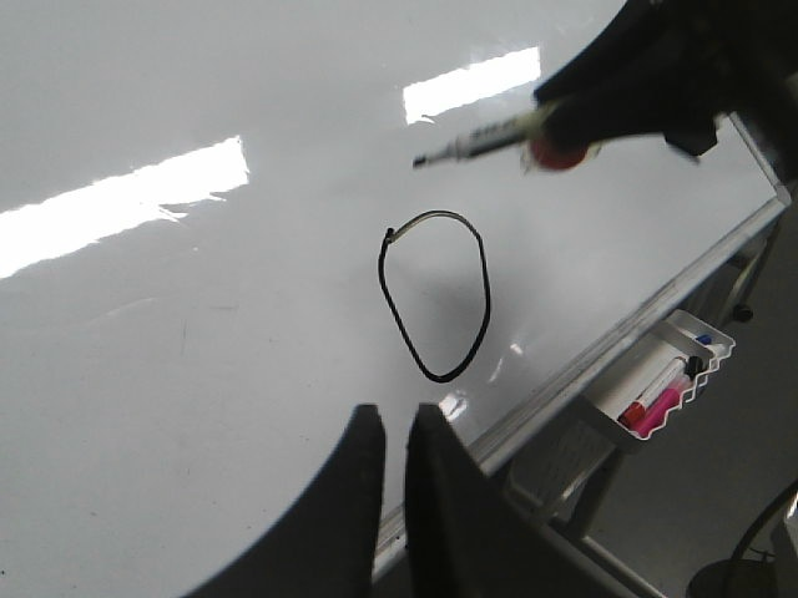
Lining up the fingers on the marker @ (479, 136) means moving them 4.4 cm right and 2.8 cm up.
Projected onto the approach axis, the distance from the fingertips to the marker @ (479, 136) comes to 21.7 cm.
